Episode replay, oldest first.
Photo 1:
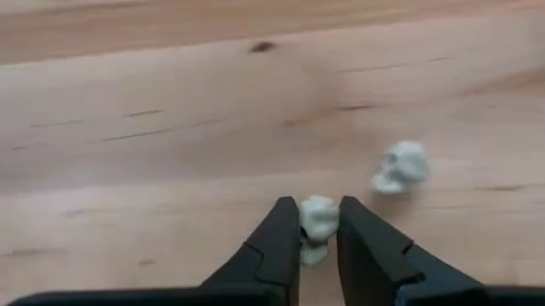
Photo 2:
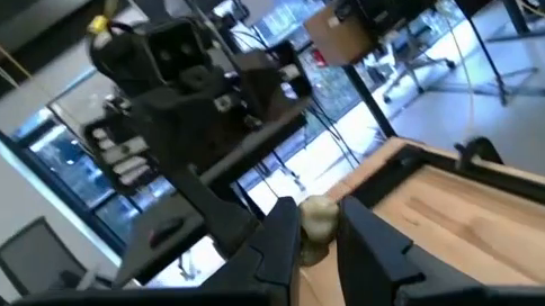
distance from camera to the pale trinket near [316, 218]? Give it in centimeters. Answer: 10.3
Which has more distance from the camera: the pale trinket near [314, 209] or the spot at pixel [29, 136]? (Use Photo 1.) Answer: spot at pixel [29, 136]
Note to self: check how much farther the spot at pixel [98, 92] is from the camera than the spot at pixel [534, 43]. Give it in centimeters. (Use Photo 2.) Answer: 43.9
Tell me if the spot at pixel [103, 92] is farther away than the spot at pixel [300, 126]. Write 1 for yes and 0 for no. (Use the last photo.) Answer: 1
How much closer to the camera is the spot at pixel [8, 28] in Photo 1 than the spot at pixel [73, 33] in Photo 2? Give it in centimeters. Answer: 303.3
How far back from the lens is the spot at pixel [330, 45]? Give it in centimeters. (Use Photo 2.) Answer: 234.2
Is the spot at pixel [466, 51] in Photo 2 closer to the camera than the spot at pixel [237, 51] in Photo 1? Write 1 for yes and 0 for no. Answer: 0
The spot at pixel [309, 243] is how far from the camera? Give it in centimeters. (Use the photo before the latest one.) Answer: 10.5
